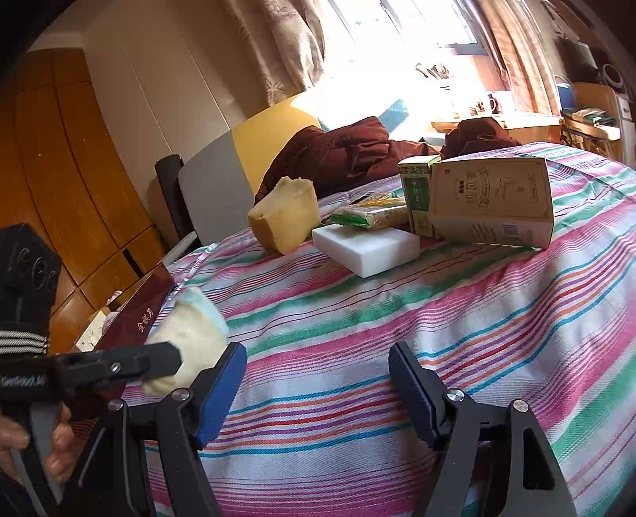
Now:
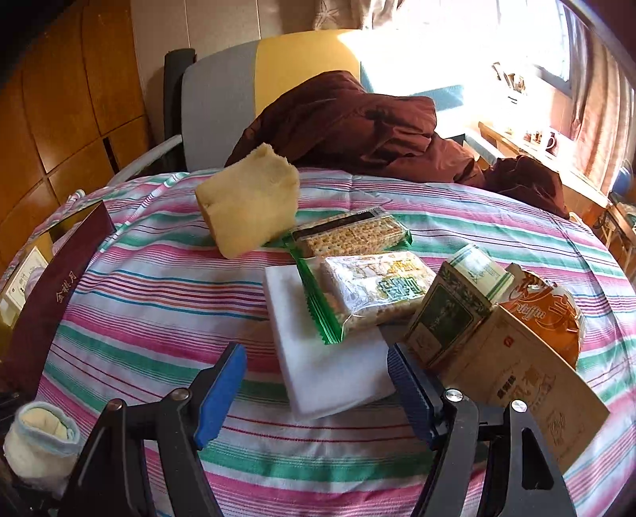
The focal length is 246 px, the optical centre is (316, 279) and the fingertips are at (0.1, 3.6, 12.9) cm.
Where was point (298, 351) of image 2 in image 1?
[348, 243]
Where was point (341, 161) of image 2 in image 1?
[335, 187]
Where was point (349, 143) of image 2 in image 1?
[335, 170]
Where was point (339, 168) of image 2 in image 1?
[335, 192]
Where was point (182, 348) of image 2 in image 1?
[269, 299]
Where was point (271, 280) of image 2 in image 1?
[319, 231]
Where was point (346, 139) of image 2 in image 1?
[331, 168]
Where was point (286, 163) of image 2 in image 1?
[302, 180]
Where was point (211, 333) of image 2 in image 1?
[288, 285]
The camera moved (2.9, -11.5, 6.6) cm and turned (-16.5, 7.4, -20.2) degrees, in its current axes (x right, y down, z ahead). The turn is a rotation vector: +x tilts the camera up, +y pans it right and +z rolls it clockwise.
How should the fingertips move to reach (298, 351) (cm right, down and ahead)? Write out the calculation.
In image 1: (348, 243)
Lens distortion: small
Without the rotation = (348, 243) rotated by (16.5, -7.4, 20.2) degrees = (342, 177)
Shift in y = 177 - 351 = -174 px
Pixels from centre = 177 - 279 = -102 px
Depth = (focal length × move down - pixels from centre × move ahead) / shift = (246 × (-11.5) - (-102) × 6.6) / (-174) = (-2829 - (-673.2)) / (-174) = -2155.8 / (-174) = 12.4 cm
Right of the camera = (x - centre x) × depth / focal length = (298 - 316) × 12.4 / 246 = -0.9 cm
Down from the camera = (y - centre y) × depth / focal length = (351 - 279) × 12.4 / 246 = 3.6 cm
From the fingertips = (right, down, depth) - fingertips = (-0.9, 3.6, 12.4) - (0.1, 3.6, 12.9) = (-1.0, 0.0, -0.5) cm
Between the fingers? yes
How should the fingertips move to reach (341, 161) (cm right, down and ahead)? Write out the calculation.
In image 1: (335, 187)
Lens distortion: small
Without the rotation = (335, 187) rotated by (16.5, -7.4, 20.2) degrees = (353, 106)
Shift in y = 106 - 161 = -55 px
Pixels from centre = 106 - 279 = -173 px
Depth = (focal length × move down - pixels from centre × move ahead) / shift = (246 × (-11.5) - (-173) × 6.6) / (-55) = (-2829 - (-1141.8)) / (-55) = -1687.2 / (-55) = 30.7 cm
Right of the camera ≈ 3.3 cm
Down from the camera ≈ -16.2 cm
From the fingertips = (right, down, depth) - fingertips = (3.3, -16.2, 30.7) - (0.1, 3.6, 12.9) = (3.2, -19.8, 17.8) cm
Between the fingers? no
